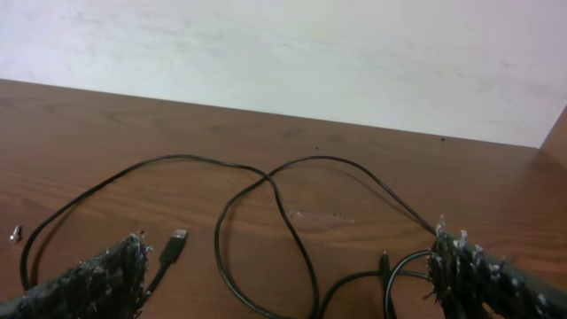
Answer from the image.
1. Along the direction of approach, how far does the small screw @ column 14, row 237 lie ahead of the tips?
approximately 14.7 centimeters
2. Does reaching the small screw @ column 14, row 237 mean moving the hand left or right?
left
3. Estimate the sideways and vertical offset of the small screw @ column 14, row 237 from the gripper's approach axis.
26.1 centimeters to the left, 11.5 centimeters down
